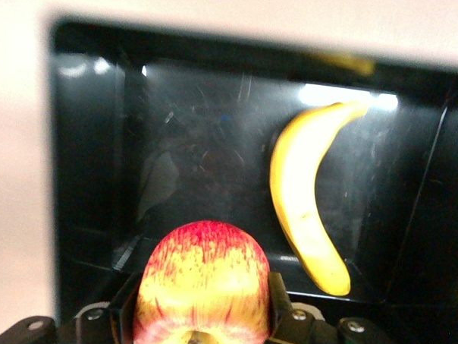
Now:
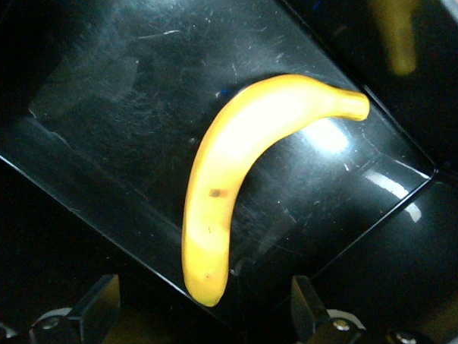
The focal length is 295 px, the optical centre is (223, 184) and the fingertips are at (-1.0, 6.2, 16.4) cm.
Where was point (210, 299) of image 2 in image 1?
[344, 289]
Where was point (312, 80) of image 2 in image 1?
[319, 109]
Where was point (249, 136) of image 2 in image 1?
[302, 169]
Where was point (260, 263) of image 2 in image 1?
[361, 243]
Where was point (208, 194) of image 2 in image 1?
[299, 219]
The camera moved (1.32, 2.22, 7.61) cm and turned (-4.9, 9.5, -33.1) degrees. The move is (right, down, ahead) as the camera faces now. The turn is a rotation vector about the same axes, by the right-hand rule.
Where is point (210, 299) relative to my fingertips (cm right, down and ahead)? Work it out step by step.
In image 1: (344, 289)
Lens distortion: small
Corrected for the turn = (344, 289) rotated by (4.9, -9.5, 33.1) degrees = (226, 292)
Parallax in x = 226 - 210 = 16 px
Pixels from centre = 226 - 223 = 3 px
Depth = (focal length · move right - pixels from centre · move ahead) / parallax = (295 · 1.32 - 3 · 7.61) / 16 = (389.4 - 22.83) / 16 = 366.57 / 16 = 22.9 cm
Right of the camera = (x - centre x) · depth / focal length = (210 - 223) · 22.9 / 295 = -1.0 cm
Down from the camera = (y - centre y) · depth / focal length = (299 - 184) · 22.9 / 295 = 8.9 cm
Offset = (right, down, depth) - fingertips = (-1.0, 8.9, 22.9) - (-1.0, 6.2, 16.4) = (0.0, 2.7, 6.5) cm
Between the fingers? no
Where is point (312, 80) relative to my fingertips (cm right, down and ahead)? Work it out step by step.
In image 1: (319, 109)
Lens distortion: small
Corrected for the turn = (319, 109) rotated by (4.9, -9.5, 33.1) degrees = (302, 137)
Parallax in y = 137 - 80 = 57 px
Pixels from centre = 137 - 184 = -47 px
Depth = (focal length · move down - pixels from centre · move ahead) / parallax = (295 · 2.22 - (-47) · 7.61) / 57 = (654.9 - (-357.67)) / 57 = 1012.57 / 57 = 17.8 cm
Right of the camera = (x - centre x) · depth / focal length = (312 - 223) · 17.8 / 295 = 5.4 cm
Down from the camera = (y - centre y) · depth / focal length = (80 - 184) · 17.8 / 295 = -6.3 cm
Offset = (right, down, depth) - fingertips = (5.4, -6.3, 17.8) - (-1.0, 6.2, 16.4) = (6.4, -12.5, 1.4) cm
Between the fingers? no
